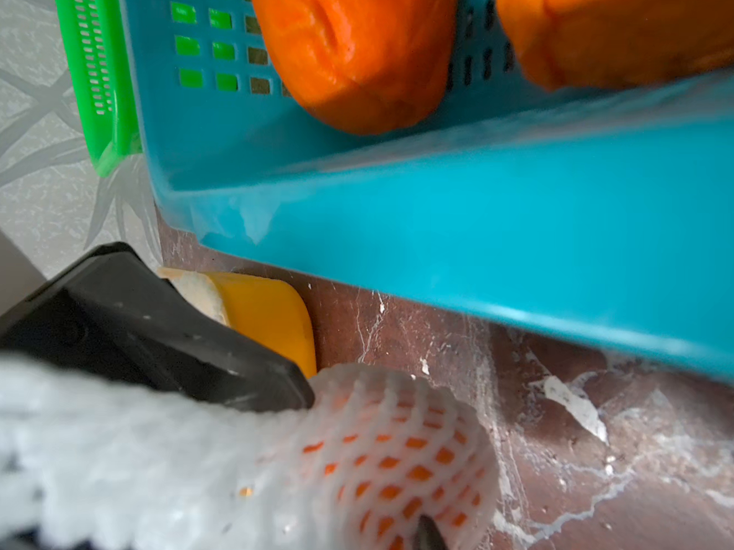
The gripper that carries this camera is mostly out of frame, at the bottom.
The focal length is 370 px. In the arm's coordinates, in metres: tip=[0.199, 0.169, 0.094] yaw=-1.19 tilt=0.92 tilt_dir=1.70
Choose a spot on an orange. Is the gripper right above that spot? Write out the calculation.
Orange: pixel (357, 41)
Going straight down, the gripper lands at: (544, 416)
Offset right in the image ≈ -0.043 m
Offset up in the image ≈ 0.119 m
Image right, in the arm's axes = (cos(yaw), sin(yaw)) = (cos(-1.19), sin(-1.19)) = (0.372, -0.928)
Image up, in the arm's axes = (-sin(yaw), cos(yaw)) = (0.928, 0.372)
Move = offset right × image right + offset up × image up = -0.043 × (0.372, -0.928) + 0.119 × (0.928, 0.372) = (0.094, 0.084) m
Goal = tip + move = (0.199, 0.169) + (0.094, 0.084) = (0.293, 0.253) m
Length of the move = √(0.094² + 0.084²) = 0.126 m
Lined up (within 0.02 m)? 0.126 ≥ 0.02, so no
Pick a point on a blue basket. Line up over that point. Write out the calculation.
Blue basket: pixel (660, 260)
Going straight down, the gripper lands at: (544, 416)
Offset right in the image ≈ 0.053 m
Offset up in the image ≈ 0.070 m
Image right, in the arm's axes = (cos(yaw), sin(yaw)) = (cos(-1.19), sin(-1.19)) = (0.372, -0.928)
Image up, in the arm's axes = (-sin(yaw), cos(yaw)) = (0.928, 0.372)
Move = offset right × image right + offset up × image up = 0.053 × (0.372, -0.928) + 0.070 × (0.928, 0.372) = (0.085, -0.023) m
Goal = tip + move = (0.199, 0.169) + (0.085, -0.023) = (0.284, 0.146) m
Length of the move = √(0.085² + (-0.023)²) = 0.088 m
Lined up before the move (within 0.02 m)? 0.088 ≥ 0.02, so no
